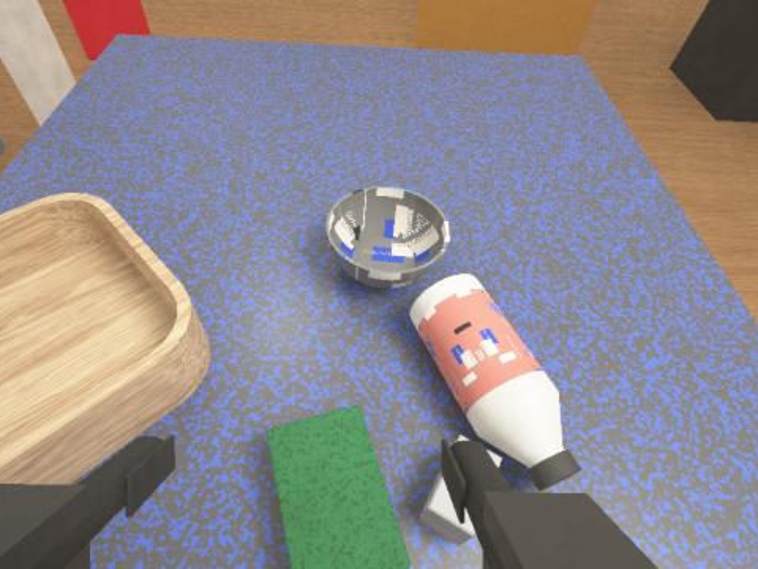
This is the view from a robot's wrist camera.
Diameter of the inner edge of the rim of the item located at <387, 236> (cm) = 10.3 cm
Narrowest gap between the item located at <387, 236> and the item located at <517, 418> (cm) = 2.3 cm
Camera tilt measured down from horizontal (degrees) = 51 deg
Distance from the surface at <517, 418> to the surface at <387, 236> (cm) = 21.9 cm
